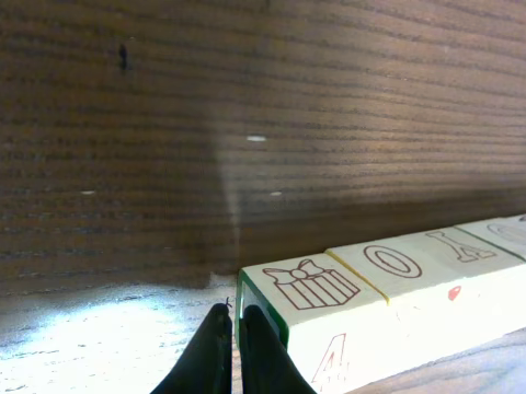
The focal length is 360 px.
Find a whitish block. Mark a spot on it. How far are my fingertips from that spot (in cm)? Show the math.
Where the fingertips would meet: at (233, 323), depth ~ 9.5 cm
Whitish block: at (333, 321), depth ~ 8.7 cm
Ahead = object depth - fingertip depth = 8.7 - 9.5 = -0.8 cm
Right of the fingertips ~ 2.5 cm
Down from the fingertips ~ -0.3 cm
Distance = sqrt(ahead**2 + right**2 + down**2) = sqrt((-0.8)**2 + 2.5**2 + (-0.3)**2) = 2.6 cm
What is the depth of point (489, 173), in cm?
14.2
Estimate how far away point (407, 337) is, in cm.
10.1
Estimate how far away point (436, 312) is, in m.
0.102
